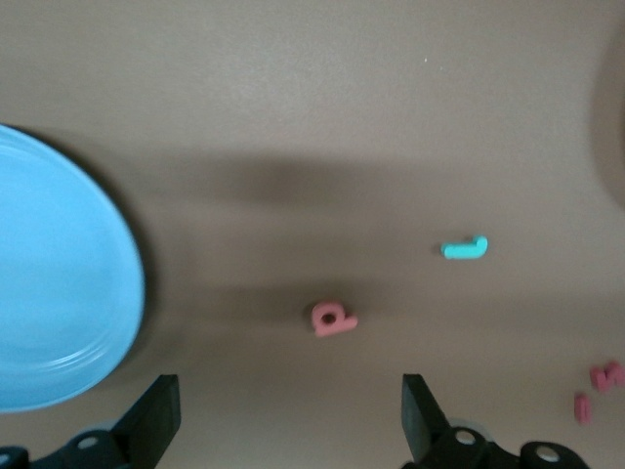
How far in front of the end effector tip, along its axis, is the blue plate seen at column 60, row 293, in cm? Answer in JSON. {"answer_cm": 9.6}
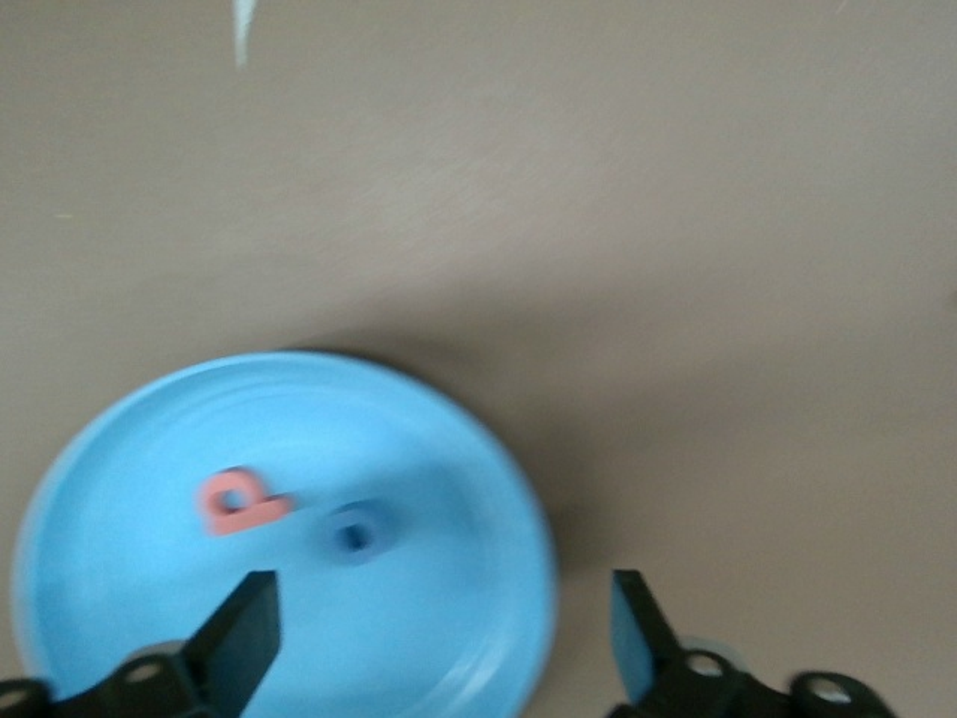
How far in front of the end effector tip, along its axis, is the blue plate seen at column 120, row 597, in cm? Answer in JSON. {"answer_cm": 6.1}
